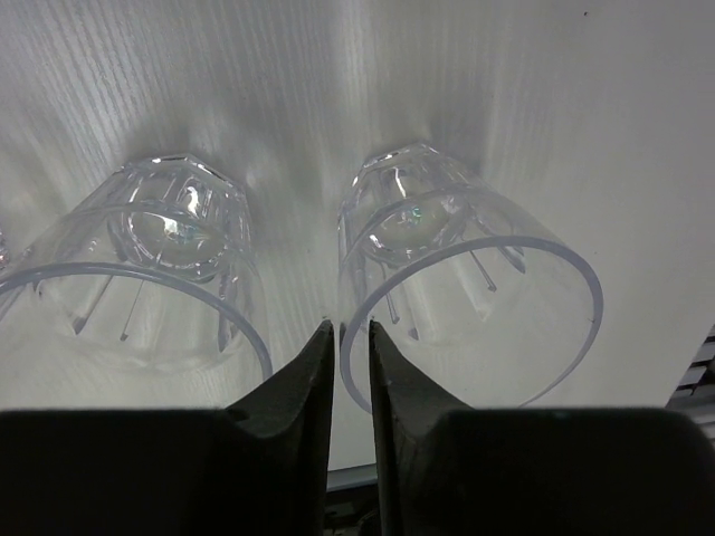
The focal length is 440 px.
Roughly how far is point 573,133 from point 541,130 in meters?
0.016

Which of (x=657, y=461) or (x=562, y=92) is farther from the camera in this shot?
(x=562, y=92)

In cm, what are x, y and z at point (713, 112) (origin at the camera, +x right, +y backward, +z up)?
(16.4, -19.8, 7.2)

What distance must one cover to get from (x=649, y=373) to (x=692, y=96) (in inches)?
8.42

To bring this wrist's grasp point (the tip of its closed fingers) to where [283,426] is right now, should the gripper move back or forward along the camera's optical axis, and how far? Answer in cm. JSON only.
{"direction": "back", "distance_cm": 8.4}

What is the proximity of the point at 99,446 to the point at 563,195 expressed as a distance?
0.224 metres

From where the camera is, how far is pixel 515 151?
0.195m

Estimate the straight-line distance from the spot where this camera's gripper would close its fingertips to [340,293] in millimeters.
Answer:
73

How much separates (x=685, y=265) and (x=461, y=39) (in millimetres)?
199

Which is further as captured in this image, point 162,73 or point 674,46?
point 674,46

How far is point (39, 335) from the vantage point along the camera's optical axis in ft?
0.721

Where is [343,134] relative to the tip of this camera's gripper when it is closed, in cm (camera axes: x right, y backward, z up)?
(-0.3, -3.1, 7.6)

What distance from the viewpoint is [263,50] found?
0.516 feet

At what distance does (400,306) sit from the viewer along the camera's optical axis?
0.233 m

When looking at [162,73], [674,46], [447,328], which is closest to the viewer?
[162,73]

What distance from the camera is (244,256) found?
0.657 feet

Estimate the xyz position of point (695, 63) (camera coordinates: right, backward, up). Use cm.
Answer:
(14.4, -18.3, 8.7)

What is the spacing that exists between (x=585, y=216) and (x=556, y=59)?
0.084m

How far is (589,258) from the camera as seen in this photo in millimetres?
241

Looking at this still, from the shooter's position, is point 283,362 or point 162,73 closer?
point 162,73

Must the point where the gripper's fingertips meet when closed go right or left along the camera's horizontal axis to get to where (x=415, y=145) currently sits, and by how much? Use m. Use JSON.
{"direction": "right", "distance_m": 0.027}

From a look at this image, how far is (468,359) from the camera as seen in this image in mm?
275

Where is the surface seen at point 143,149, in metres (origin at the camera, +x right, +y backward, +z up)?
(-0.084, -0.172, 0.048)

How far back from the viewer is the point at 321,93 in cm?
16.9

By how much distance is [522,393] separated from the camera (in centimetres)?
30.4

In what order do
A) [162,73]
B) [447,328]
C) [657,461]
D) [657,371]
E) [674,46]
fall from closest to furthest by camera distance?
[657,461] → [162,73] → [674,46] → [447,328] → [657,371]
